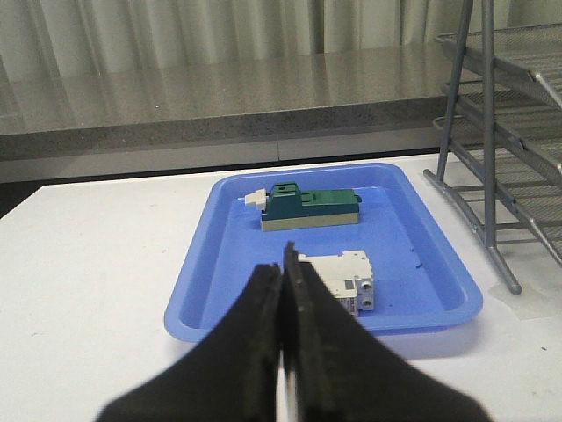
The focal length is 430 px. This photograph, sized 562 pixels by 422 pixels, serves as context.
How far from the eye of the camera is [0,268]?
0.52 meters

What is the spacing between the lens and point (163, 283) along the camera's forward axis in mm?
459

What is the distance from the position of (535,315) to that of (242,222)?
0.33 meters

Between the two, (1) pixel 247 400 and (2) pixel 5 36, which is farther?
(2) pixel 5 36

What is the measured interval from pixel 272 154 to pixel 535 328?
0.47 meters

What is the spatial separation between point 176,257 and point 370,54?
0.86m

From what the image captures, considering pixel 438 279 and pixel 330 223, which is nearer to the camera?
pixel 438 279

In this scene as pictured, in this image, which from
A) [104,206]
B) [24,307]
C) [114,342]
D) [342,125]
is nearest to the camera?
[114,342]

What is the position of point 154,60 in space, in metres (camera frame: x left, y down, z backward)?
(0.377, -0.387, -1.279)

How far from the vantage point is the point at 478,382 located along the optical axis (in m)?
0.31

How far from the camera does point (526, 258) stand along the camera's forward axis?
435 millimetres

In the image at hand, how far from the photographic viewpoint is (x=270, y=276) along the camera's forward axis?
108 millimetres

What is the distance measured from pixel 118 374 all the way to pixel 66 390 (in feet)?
0.13

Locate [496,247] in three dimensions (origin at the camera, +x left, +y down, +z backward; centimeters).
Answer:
(-22.7, 5.9, -45.8)

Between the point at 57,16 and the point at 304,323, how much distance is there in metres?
1.40

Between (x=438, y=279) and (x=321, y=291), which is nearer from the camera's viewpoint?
(x=321, y=291)

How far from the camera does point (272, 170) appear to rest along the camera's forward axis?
71.7 cm

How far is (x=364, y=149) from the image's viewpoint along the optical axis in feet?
2.37

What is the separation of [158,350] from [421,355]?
21.6 cm

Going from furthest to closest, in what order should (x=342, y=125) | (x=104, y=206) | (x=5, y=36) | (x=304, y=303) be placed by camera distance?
1. (x=5, y=36)
2. (x=342, y=125)
3. (x=104, y=206)
4. (x=304, y=303)

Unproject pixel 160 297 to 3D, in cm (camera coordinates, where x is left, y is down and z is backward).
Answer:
(12.3, 10.7, -43.7)

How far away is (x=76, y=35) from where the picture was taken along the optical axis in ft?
4.13

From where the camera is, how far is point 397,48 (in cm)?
118.5
